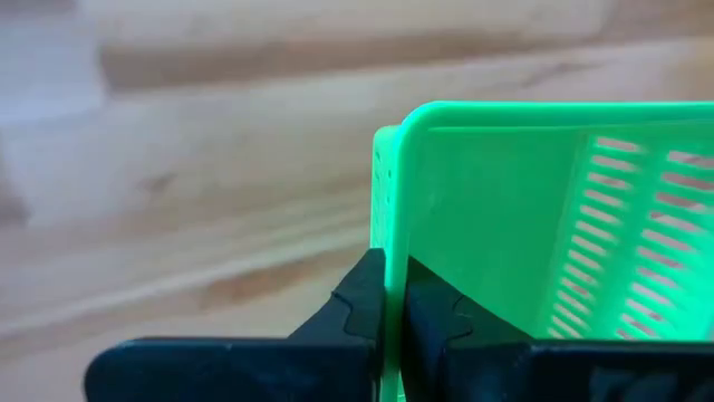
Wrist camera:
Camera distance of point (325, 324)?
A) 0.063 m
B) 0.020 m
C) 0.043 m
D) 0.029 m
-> A) 0.063 m
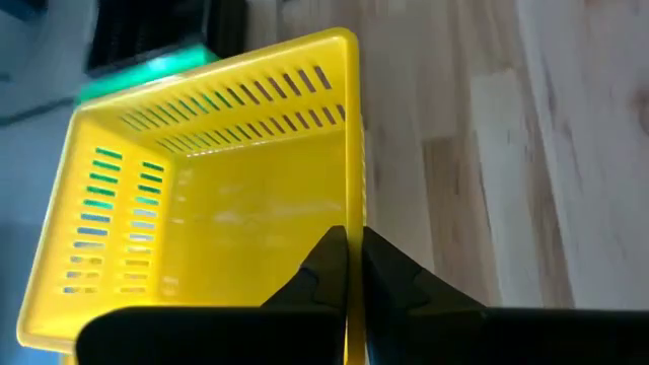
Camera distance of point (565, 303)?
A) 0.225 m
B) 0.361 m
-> A) 0.225 m
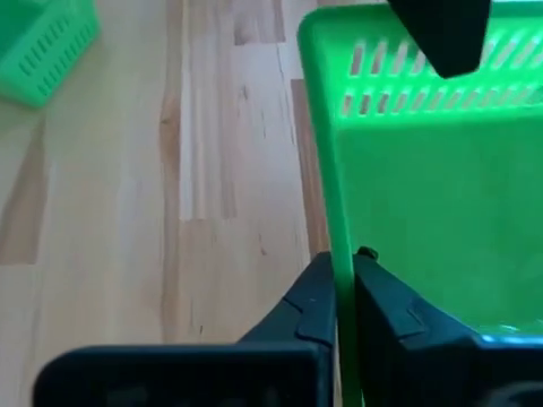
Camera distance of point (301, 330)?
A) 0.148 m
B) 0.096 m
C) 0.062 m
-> C) 0.062 m
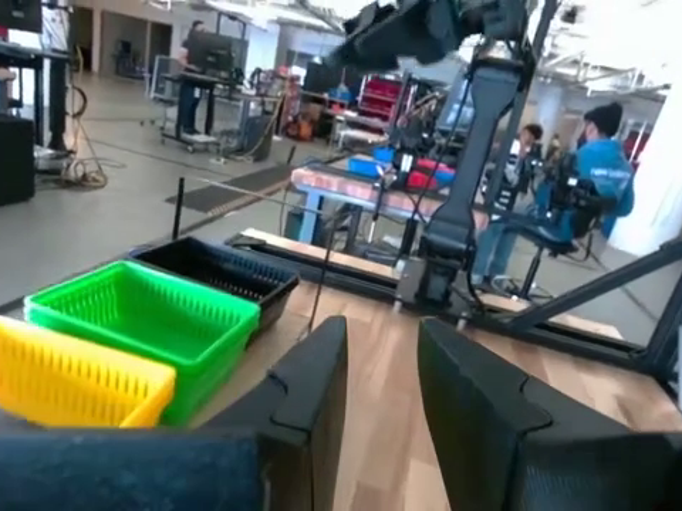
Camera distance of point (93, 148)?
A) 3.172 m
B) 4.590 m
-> B) 4.590 m
